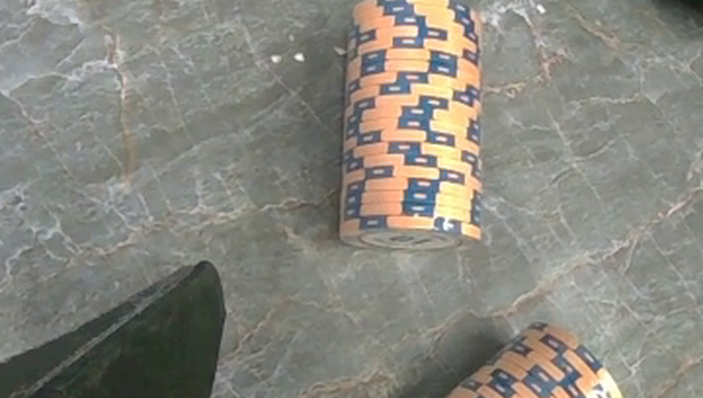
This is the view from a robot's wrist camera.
how far away is the spot at (647, 14) from the camera in this shot
Use a full sentence. The photo places the spot at (647, 14) at a depth of 30.4cm.
Please report the distance between the lens and the spot at (311, 198). Use a full sentence. Seen from the camera, the spot at (311, 198) lies at a depth of 25.5cm.
How far is the spot at (526, 174) from me, looking through this camera? Use a full sentence. In this image, the depth of the spot at (526, 174) is roughly 27.6cm.
how far away is the spot at (104, 14) from the camera in this shot
Use a full sentence. In camera coordinates, the spot at (104, 14) has a depth of 25.1cm.
Compute the depth of the spot at (592, 186) in camera coordinates. Use a full sentence. The estimated depth of the spot at (592, 186) from the camera is 28.2cm.
Find the distance between the spot at (211, 98) and the camera. Use a full sentence. In this image, the depth of the spot at (211, 98) is roughly 25.4cm.
